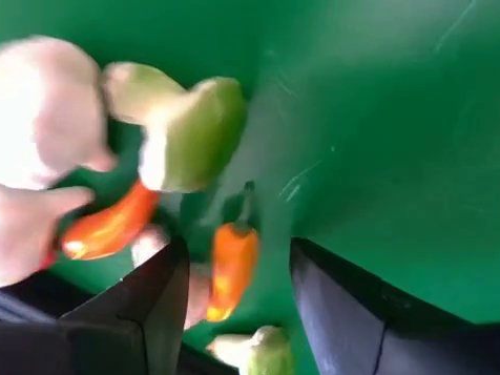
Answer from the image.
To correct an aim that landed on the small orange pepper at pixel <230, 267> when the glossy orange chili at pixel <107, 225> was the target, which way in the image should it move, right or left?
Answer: Left.
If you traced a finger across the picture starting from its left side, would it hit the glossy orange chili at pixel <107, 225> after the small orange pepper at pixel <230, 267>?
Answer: No.
